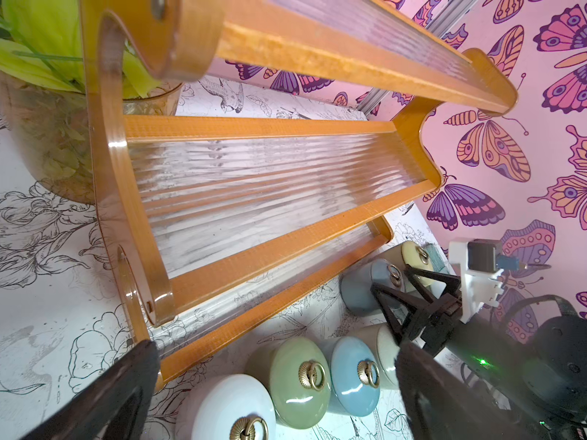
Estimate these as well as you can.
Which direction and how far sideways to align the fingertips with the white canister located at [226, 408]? Left by 1.7 in
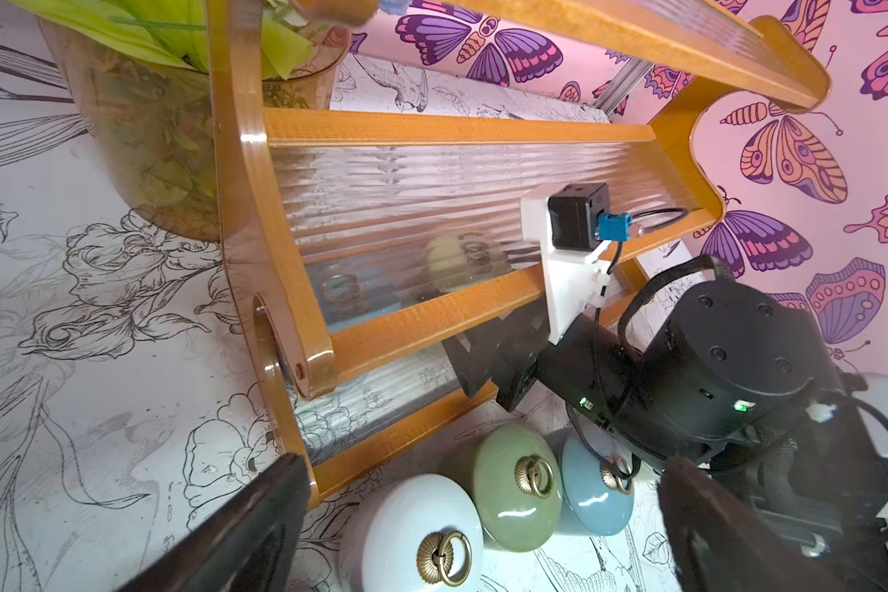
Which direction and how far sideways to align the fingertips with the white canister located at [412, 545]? Left by 1.6 in
